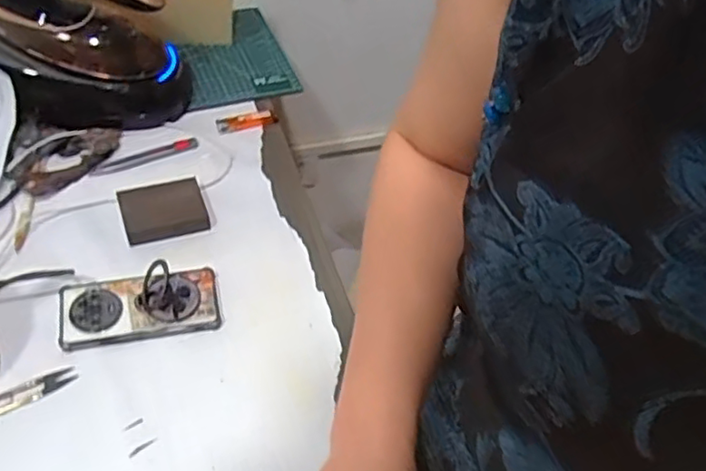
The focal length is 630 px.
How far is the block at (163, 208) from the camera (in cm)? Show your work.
Edges: (122, 220), (205, 202)
True span ≈ 10.9 cm
Span in the image = √((205 − 122)² + (220 − 202)²) = 85 px
Depth = focal length × true span ÷ span in the image = 630 × 10.9 ÷ 85 = 80.8 cm
